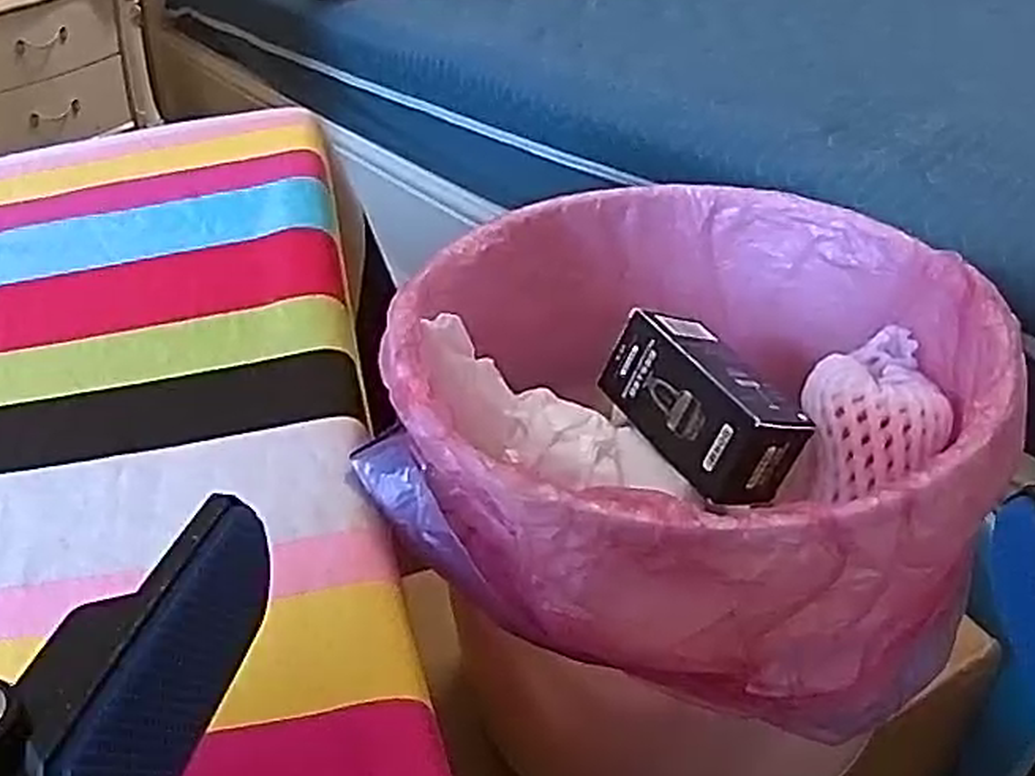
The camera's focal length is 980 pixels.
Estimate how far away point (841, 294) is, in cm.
44.2
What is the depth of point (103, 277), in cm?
42.9
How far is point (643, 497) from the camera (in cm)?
26.9
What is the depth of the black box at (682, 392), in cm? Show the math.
True size: about 9.1 cm
Endpoints: (619, 336), (783, 483)
Size in the image = sqrt((783 - 619)^2 + (483 - 336)^2) = 220 px
Distance = focal length * true size / size in the image = 980 * 9.1 / 220 = 40.5 cm
